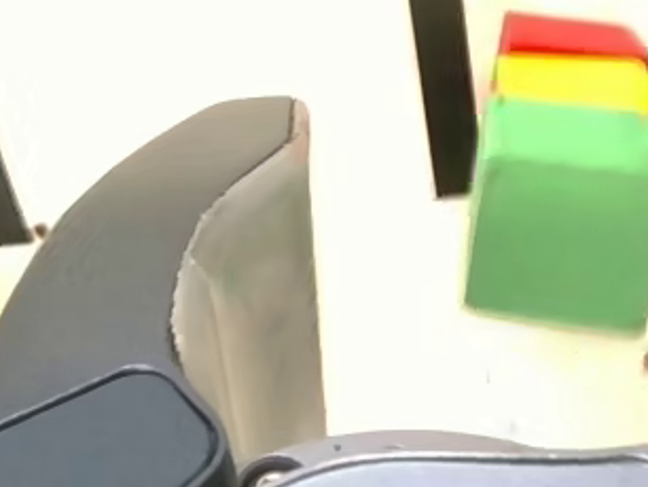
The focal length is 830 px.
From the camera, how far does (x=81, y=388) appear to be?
73 millimetres

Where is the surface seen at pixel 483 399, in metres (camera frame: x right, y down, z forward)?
(0.066, 0.063, 0.347)

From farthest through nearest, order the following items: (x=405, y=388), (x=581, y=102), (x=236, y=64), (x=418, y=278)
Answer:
(x=405, y=388) → (x=418, y=278) → (x=236, y=64) → (x=581, y=102)

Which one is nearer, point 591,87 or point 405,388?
point 591,87

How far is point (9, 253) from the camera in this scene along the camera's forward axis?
1.155 feet

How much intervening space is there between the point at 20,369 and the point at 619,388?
0.982 ft

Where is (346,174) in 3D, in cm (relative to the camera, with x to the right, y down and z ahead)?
(0.8, -2.6, 31.0)

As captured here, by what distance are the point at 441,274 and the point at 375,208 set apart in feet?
0.12

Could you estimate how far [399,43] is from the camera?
284 millimetres

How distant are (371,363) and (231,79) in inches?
5.14

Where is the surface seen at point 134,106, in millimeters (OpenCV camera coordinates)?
(-72, -52, 311)

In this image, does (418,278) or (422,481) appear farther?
(418,278)

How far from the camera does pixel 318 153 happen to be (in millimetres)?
308

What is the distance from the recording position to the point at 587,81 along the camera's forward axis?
0.22 meters

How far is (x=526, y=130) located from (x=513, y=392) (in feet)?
0.56

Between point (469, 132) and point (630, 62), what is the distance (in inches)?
2.74

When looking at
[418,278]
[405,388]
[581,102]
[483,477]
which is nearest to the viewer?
[483,477]

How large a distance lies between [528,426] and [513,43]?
17.4cm

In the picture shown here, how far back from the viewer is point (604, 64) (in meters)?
0.23

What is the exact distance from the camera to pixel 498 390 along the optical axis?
1.128ft

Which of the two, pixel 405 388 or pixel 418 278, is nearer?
pixel 418 278

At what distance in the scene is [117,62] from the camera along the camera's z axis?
30.3 cm

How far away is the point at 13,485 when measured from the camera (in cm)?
6.6
